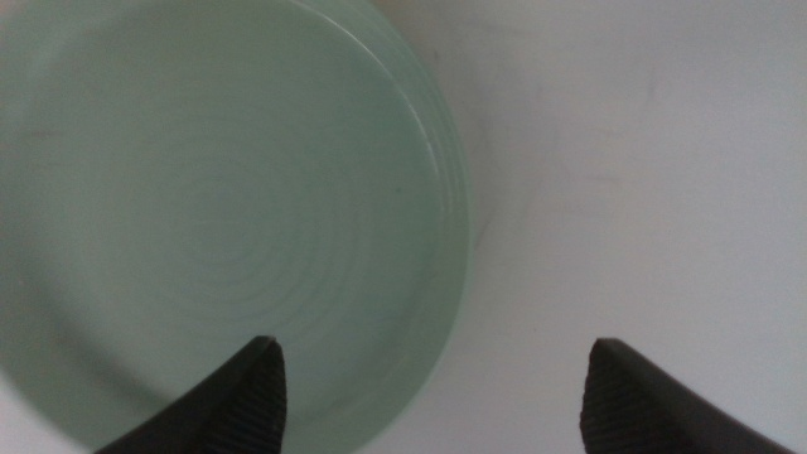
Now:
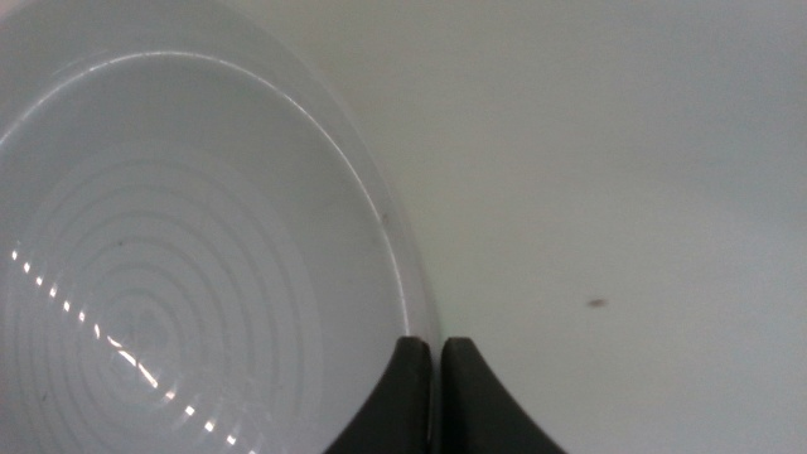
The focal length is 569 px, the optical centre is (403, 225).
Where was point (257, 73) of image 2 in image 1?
out of view
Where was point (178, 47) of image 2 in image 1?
out of view
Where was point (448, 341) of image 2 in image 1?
on the gripper
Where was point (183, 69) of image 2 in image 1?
out of view
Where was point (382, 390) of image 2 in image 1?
on the gripper
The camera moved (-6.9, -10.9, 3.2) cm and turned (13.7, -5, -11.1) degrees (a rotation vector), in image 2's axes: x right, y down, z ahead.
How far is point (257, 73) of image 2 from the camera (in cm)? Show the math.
In image 1: out of view, so can't triangulate
Estimated depth ≈ 20.3 cm
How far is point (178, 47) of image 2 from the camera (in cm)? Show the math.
In image 1: out of view, so can't triangulate
Estimated depth ≈ 20.3 cm
